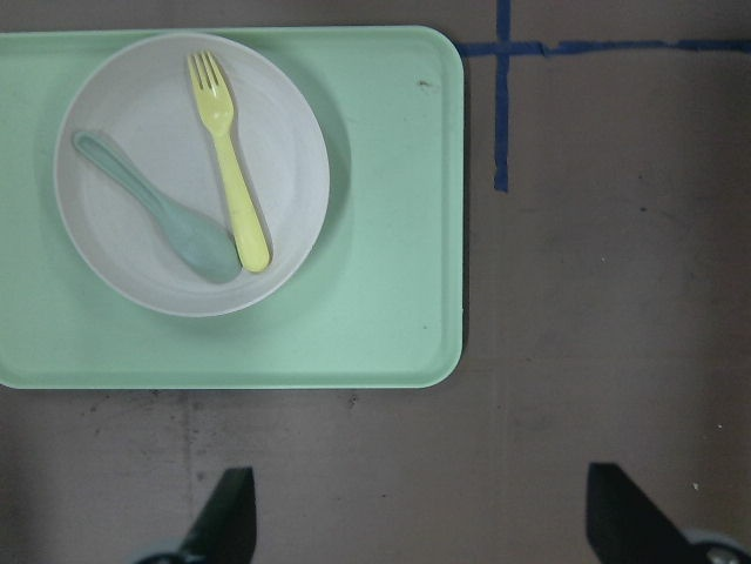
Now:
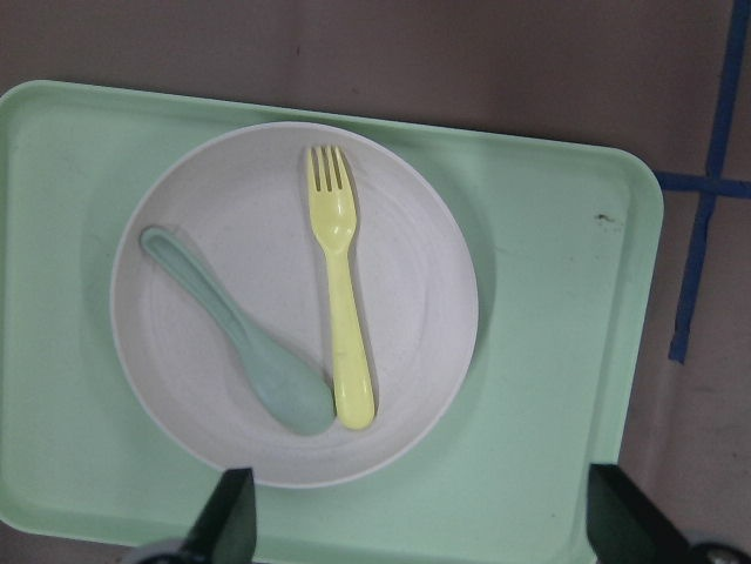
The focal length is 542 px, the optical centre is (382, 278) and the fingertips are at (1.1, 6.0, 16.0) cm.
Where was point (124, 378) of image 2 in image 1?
[78, 258]
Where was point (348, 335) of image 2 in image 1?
[238, 197]
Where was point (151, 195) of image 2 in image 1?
[75, 104]
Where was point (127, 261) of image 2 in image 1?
[64, 161]
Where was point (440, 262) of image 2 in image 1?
[302, 133]
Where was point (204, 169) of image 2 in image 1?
[112, 81]
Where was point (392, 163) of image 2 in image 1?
[252, 59]
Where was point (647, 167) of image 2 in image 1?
[446, 38]
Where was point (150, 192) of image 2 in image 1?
[73, 101]
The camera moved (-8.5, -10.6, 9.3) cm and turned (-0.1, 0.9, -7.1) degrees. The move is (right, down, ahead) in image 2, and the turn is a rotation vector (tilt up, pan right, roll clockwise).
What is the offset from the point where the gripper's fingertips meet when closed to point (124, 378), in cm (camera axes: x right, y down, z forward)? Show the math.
Same point in image 1: (78, 258)
Lens distortion: small
With the camera's turn undone = (78, 258) rotated by (0.1, -0.9, 7.1) degrees = (72, 219)
Parallax in y = 219 − 378 = -159 px
Pixels from centre = 219 − 278 = -59 px
Depth = (focal length × move down − pixels from centre × move ahead) ÷ parallax = (542 × (-10.6) − (-59) × 9.3) ÷ (-159) = (-5745.2 − (-548.7)) ÷ (-159) = -5196.5 ÷ (-159) = 32.7 cm
Right of the camera = (x − centre x) × depth ÷ focal length = (124 − 382) × 32.7 ÷ 542 = -15.6 cm
Down from the camera = (y − centre y) × depth ÷ focal length = (378 − 278) × 32.7 ÷ 542 = 6.0 cm
From the fingertips = (right, down, depth) − fingertips = (-15.6, 6.0, 32.7) − (1.1, 6.0, 16.0) = (-16.7, 0.0, 16.7) cm
Between the fingers? no
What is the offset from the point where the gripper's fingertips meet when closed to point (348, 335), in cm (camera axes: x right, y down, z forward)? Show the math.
Same point in image 1: (238, 197)
Lens distortion: small
With the camera's turn undone = (238, 197) rotated by (0.1, -0.9, 7.1) degrees = (240, 178)
Parallax in y = 178 − 335 = -157 px
Pixels from centre = 178 − 278 = -100 px
Depth = (focal length × move down − pixels from centre × move ahead) ÷ parallax = (542 × (-10.6) − (-100) × 9.3) ÷ (-157) = (-5745.2 − (-930)) ÷ (-157) = -4815.2 ÷ (-157) = 30.7 cm
Right of the camera = (x − centre x) × depth ÷ focal length = (348 − 382) × 30.7 ÷ 542 = -1.9 cm
Down from the camera = (y − centre y) × depth ÷ focal length = (335 − 278) × 30.7 ÷ 542 = 3.2 cm
From the fingertips = (right, down, depth) − fingertips = (-1.9, 3.2, 30.7) − (1.1, 6.0, 16.0) = (-3.0, -2.8, 14.7) cm
Between the fingers? no
